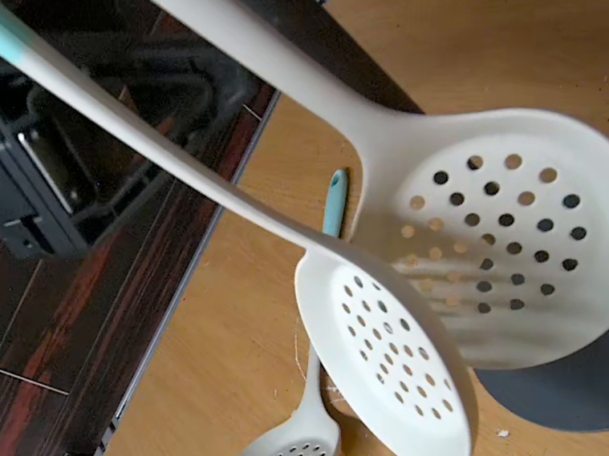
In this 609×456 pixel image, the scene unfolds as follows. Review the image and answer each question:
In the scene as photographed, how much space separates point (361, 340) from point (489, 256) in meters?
0.060

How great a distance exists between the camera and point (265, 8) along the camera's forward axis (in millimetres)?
166

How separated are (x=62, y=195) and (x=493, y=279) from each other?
17.2 cm

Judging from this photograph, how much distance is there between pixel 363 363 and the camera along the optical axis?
0.245 meters

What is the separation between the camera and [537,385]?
0.316m

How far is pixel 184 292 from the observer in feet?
2.186

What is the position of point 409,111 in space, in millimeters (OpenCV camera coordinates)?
(36, -37, 212)

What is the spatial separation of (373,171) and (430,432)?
102 millimetres

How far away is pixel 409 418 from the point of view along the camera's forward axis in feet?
0.764

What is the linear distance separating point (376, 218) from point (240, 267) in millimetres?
388

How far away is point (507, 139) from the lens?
21.0 cm

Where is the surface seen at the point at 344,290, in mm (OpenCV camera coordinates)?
(16, 25, 229)

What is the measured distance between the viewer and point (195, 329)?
611 millimetres

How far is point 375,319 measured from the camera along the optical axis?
0.218 m

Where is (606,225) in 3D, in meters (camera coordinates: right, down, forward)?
(0.106, 0.001, 0.212)

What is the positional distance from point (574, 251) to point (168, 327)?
52.7 cm

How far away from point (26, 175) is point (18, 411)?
2.048 ft

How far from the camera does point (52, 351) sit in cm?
68.5
